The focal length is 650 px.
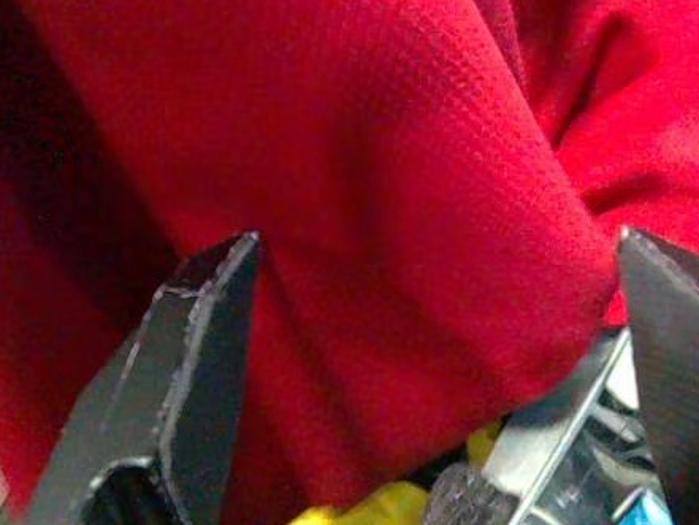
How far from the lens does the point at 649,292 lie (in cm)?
9.5

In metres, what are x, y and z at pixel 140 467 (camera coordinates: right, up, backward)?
(-0.021, -0.021, -0.066)

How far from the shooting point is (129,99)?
9.6 cm

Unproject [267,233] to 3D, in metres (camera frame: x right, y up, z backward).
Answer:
(-0.014, 0.005, -0.111)

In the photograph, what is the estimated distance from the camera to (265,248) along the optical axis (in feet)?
0.37

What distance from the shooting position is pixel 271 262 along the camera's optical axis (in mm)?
113

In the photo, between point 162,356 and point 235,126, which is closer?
point 162,356

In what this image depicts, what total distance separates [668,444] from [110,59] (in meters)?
0.10

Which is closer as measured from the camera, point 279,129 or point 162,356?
point 162,356

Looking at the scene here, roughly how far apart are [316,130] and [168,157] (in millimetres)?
25

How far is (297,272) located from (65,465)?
5.8 centimetres

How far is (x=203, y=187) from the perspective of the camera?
108 mm

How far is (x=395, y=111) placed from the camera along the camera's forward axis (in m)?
0.09

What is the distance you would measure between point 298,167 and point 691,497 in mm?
72

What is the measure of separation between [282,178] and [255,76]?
1.9 cm

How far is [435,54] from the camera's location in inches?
3.45

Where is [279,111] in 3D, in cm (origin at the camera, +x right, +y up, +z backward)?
(-1.0, 2.2, -9.6)

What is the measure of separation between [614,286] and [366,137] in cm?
5.0

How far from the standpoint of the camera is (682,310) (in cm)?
8.4

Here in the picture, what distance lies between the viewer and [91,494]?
64mm
